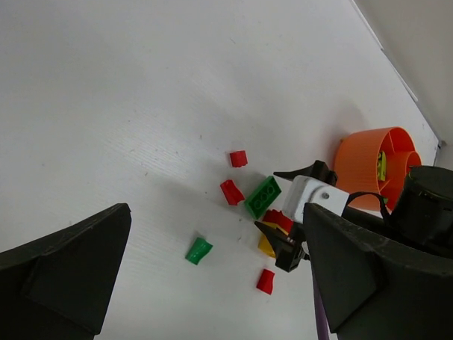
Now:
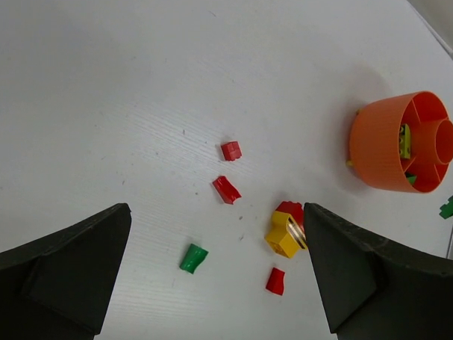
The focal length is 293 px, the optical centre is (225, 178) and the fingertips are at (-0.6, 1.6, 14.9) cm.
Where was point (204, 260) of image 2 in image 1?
[208, 253]
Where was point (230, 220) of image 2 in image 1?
[233, 220]
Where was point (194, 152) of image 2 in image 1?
[207, 156]
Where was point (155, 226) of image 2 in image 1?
[167, 218]
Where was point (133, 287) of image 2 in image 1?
[142, 272]
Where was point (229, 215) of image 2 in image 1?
[232, 215]
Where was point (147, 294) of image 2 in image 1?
[154, 280]
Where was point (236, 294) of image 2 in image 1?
[232, 289]
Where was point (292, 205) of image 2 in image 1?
[282, 215]
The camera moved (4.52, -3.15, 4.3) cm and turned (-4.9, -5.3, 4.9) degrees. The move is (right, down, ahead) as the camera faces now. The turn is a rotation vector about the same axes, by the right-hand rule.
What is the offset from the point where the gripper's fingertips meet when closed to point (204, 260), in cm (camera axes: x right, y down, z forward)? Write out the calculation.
Same point in image 1: (208, 253)
Lens distortion: small
With the camera's turn undone = (208, 253) rotated by (4.9, 5.3, -4.9) degrees = (240, 227)
Shift in x = 240 - 204 = 36 px
Pixels from centre = 240 - 225 = 15 px
Depth = (focal length × move right - pixels from centre × move ahead) / shift = (293 × 4.52 - 15 × 4.3) / 36 = (1324.36 - 64.5) / 36 = 1259.86 / 36 = 35.0 cm
Right of the camera = (x - centre x) × depth / focal length = (204 - 225) × 35.0 / 293 = -2.5 cm
Down from the camera = (y - centre y) × depth / focal length = (260 - 178) × 35.0 / 293 = 9.8 cm
Offset = (right, down, depth) - fingertips = (-2.5, 9.8, 35.0) - (-0.6, 1.6, 14.9) = (-1.9, 8.2, 20.1) cm
If I closed now, would that point be between the fingertips? no
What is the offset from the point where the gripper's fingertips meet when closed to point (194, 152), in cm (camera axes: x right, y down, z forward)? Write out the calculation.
Same point in image 1: (207, 156)
Lens distortion: small
With the camera's turn undone = (207, 156) rotated by (4.9, 5.3, -4.9) degrees = (231, 131)
Shift in x = 231 - 194 = 37 px
Pixels from centre = 231 - 225 = 6 px
Depth = (focal length × move right - pixels from centre × move ahead) / shift = (293 × 4.52 - 6 × 4.3) / 37 = (1324.36 - 25.8) / 37 = 1298.56 / 37 = 35.1 cm
Right of the camera = (x - centre x) × depth / focal length = (194 - 225) × 35.1 / 293 = -3.7 cm
Down from the camera = (y - centre y) × depth / focal length = (152 - 178) × 35.1 / 293 = -3.1 cm
Offset = (right, down, depth) - fingertips = (-3.7, -3.1, 35.1) - (-0.6, 1.6, 14.9) = (-3.1, -4.7, 20.2) cm
If I closed now, would that point be between the fingertips? no
